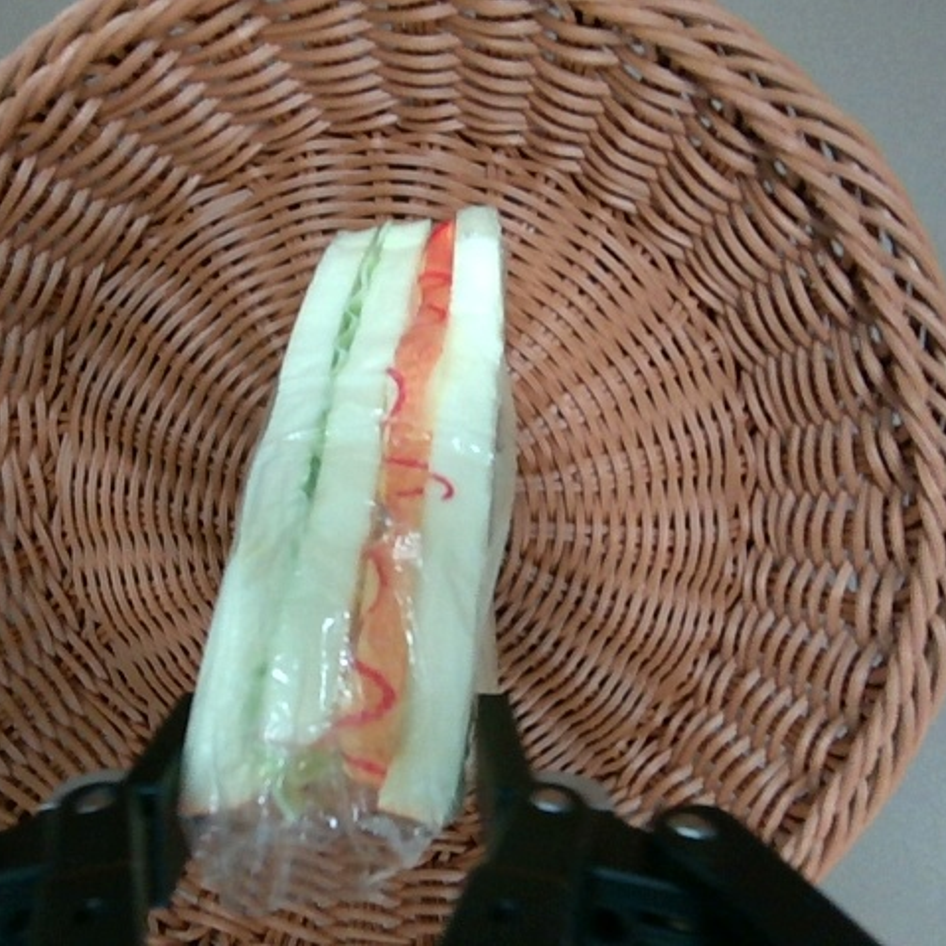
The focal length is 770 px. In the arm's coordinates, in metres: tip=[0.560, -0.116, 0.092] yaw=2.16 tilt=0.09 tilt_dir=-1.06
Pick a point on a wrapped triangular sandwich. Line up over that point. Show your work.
Wrapped triangular sandwich: at (352, 593)
Where the gripper would land: (349, 727)
Gap right in the image ≈ 0.004 m
Gap up in the image ≈ 0.036 m
Image right, in the arm's axes = (cos(yaw), sin(yaw)) = (cos(2.16), sin(2.16)) = (-0.556, 0.831)
Image up, in the arm's axes = (-sin(yaw), cos(yaw)) = (-0.831, -0.556)
Move = gap right * image right + gap up * image up = 0.004 * (-0.556, 0.831) + 0.036 * (-0.831, -0.556) = (-0.032, -0.017) m
New position = tip + move = (0.560, -0.116) + (-0.032, -0.017) = (0.528, -0.133) m
Distance to move = sqrt((-0.032)^2 + (-0.017)^2) = 0.036 m
Lined up before the move (within 0.02 m)? 0.036 >= 0.02, so no
